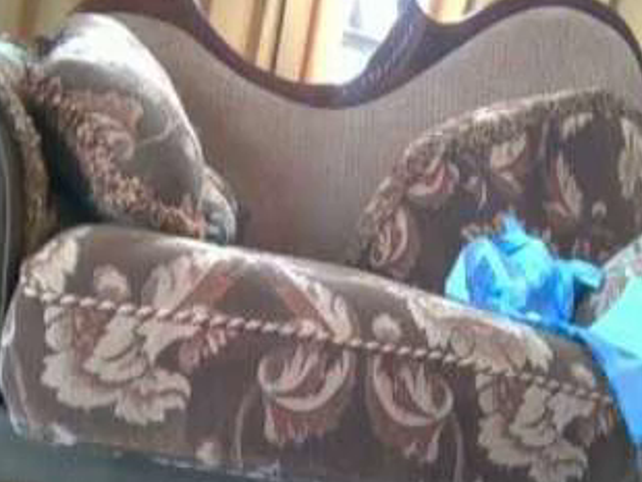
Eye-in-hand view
Input: the depth at pixel (x=354, y=345)?
Output: 943 mm
Input: Depth estimate for pixel (x=217, y=476), please.
Output: 977 mm
Input: I need to know: is pixel (x=580, y=204) nearer the camera than pixel (x=48, y=339) is?
Output: no
Input: Of pixel (x=167, y=283) and pixel (x=510, y=171), which lies nearer to the camera?
Output: pixel (x=167, y=283)
Input: How far does pixel (x=202, y=271) lie from the point of view of this shot?
Output: 930 mm
Input: Please compute the straight-line distance between pixel (x=580, y=204) and pixel (x=48, y=339).
Output: 1320 mm
